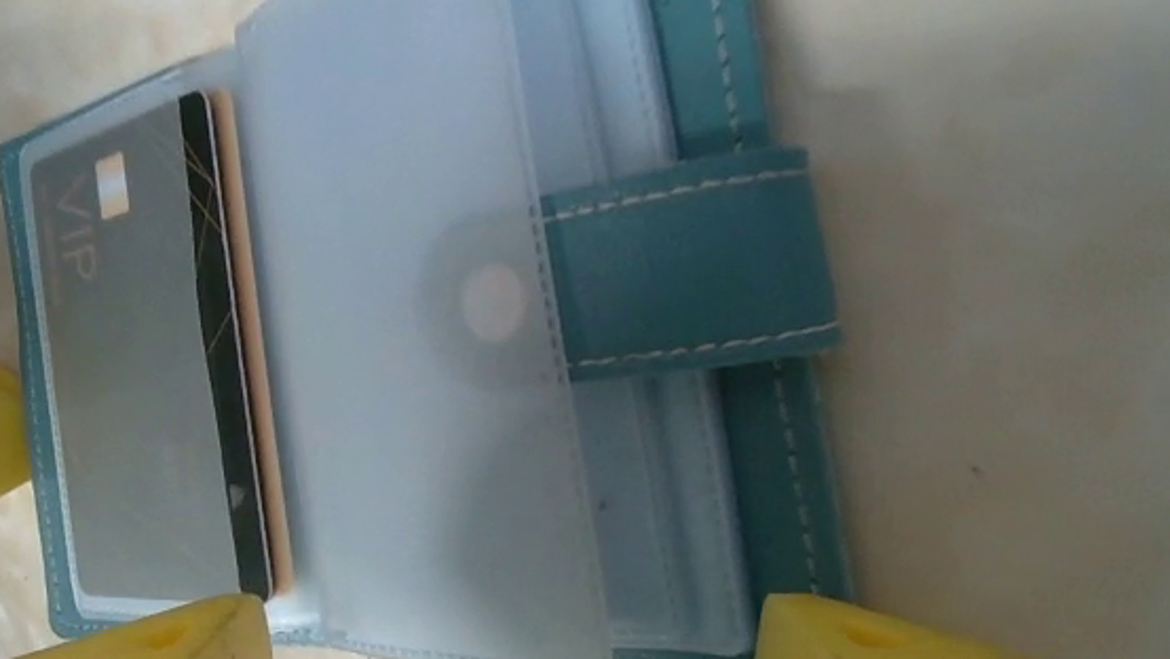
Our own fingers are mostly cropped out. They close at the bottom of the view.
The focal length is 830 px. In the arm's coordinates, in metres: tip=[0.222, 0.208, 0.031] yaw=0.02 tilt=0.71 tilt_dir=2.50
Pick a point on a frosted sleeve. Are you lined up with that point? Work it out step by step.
Frosted sleeve: pixel (404, 290)
Spot straight below the gripper: (554, 610)
Gap right in the picture ≈ -0.022 m
Gap up in the picture ≈ 0.039 m
Picture right, in the arm's axes = (cos(yaw), sin(yaw)) = (cos(0.02), sin(0.02)) = (1.000, 0.020)
Picture up, in the arm's axes = (-sin(yaw), cos(yaw)) = (-0.020, 1.000)
Move = gap right * picture right + gap up * picture up = -0.022 * (1.000, 0.020) + 0.039 * (-0.020, 1.000) = (-0.023, 0.039) m
Target = tip + move = (0.222, 0.208) + (-0.023, 0.039) = (0.199, 0.247) m
Length of the move = sqrt((-0.023)^2 + 0.039^2) = 0.045 m
Lined up (within 0.02 m)? 0.045 >= 0.02, so no
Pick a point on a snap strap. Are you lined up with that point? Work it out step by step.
Snap strap: pixel (687, 265)
Spot straight below the gripper: (554, 610)
Gap right in the picture ≈ 0.016 m
Gap up in the picture ≈ 0.042 m
Picture right, in the arm's axes = (cos(yaw), sin(yaw)) = (cos(0.02), sin(0.02)) = (1.000, 0.020)
Picture up, in the arm's axes = (-sin(yaw), cos(yaw)) = (-0.020, 1.000)
Move = gap right * picture right + gap up * picture up = 0.016 * (1.000, 0.020) + 0.042 * (-0.020, 1.000) = (0.015, 0.042) m
Target = tip + move = (0.222, 0.208) + (0.015, 0.042) = (0.237, 0.250) m
Length of the move = sqrt(0.015^2 + 0.042^2) = 0.045 m
Lined up (within 0.02 m)? 0.045 >= 0.02, so no
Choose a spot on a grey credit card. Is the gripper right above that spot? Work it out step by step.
Grey credit card: pixel (129, 377)
Spot straight below the gripper: (554, 610)
Gap right in the picture ≈ -0.090 m
Gap up in the picture ≈ 0.024 m
Picture right, in the arm's axes = (cos(yaw), sin(yaw)) = (cos(0.02), sin(0.02)) = (1.000, 0.020)
Picture up, in the arm's axes = (-sin(yaw), cos(yaw)) = (-0.020, 1.000)
Move = gap right * picture right + gap up * picture up = -0.090 * (1.000, 0.020) + 0.024 * (-0.020, 1.000) = (-0.090, 0.022) m
Target = tip + move = (0.222, 0.208) + (-0.090, 0.022) = (0.132, 0.230) m
Length of the move = sqrt((-0.090)^2 + 0.022^2) = 0.093 m
Lined up (within 0.02 m)? 0.093 >= 0.02, so no
